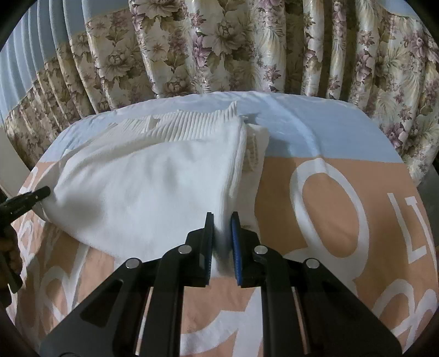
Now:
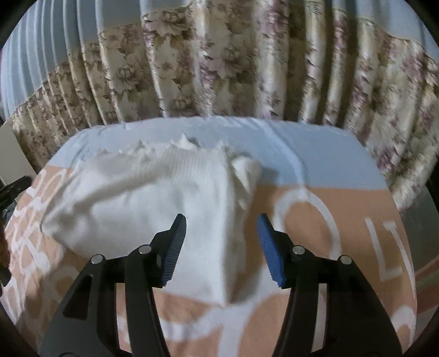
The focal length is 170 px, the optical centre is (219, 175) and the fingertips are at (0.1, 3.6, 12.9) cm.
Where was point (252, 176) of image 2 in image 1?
[260, 145]
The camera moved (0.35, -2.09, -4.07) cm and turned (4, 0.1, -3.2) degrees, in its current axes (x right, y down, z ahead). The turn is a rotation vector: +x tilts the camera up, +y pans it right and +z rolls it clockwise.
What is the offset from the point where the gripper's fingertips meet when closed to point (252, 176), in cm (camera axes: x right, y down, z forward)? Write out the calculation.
Match in image 1: (260, 145)
Lens distortion: small
With the camera's turn undone = (260, 145) rotated by (-4, -0.1, 3.2) degrees = (261, 159)
Parallax in y = 159 - 176 = -17 px
Pixels from centre = 159 - 175 = -16 px
Depth = (focal length * move down - pixels from centre * move ahead) / parallax = (170 * (-2.09) - (-16) * (-4.07)) / (-17) = (-355.3 - 65.12) / (-17) = -420.42 / (-17) = 24.7 cm
Right of the camera = (x - centre x) * depth / focal length = (252 - 219) * 24.7 / 170 = 4.8 cm
Down from the camera = (y - centre y) * depth / focal length = (176 - 175) * 24.7 / 170 = 0.1 cm
From the fingertips = (right, down, depth) - fingertips = (4.8, 0.1, 24.7) - (0.1, 3.6, 12.9) = (4.7, -3.5, 11.8) cm
Is that point where the fingertips would close? no
